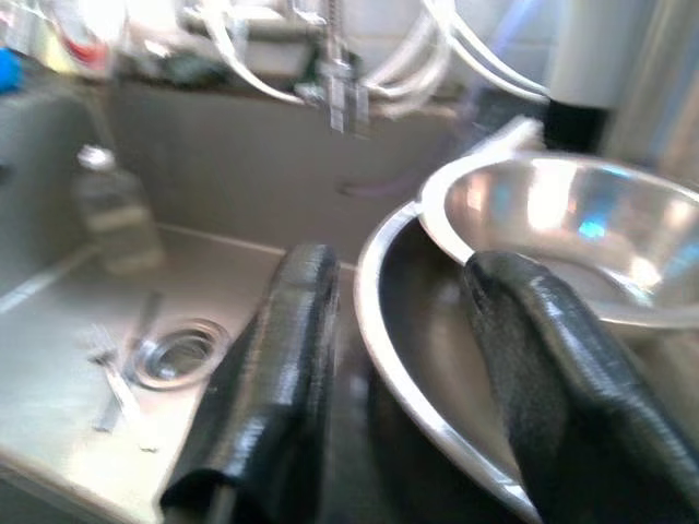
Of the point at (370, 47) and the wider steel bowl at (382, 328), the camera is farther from the point at (370, 47).
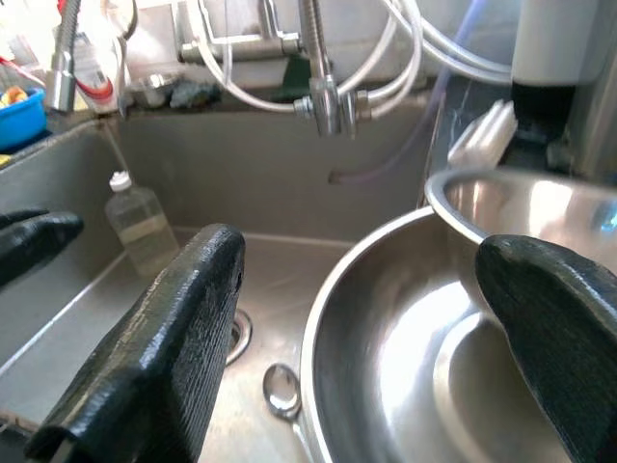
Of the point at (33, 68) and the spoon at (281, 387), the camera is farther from the point at (33, 68).
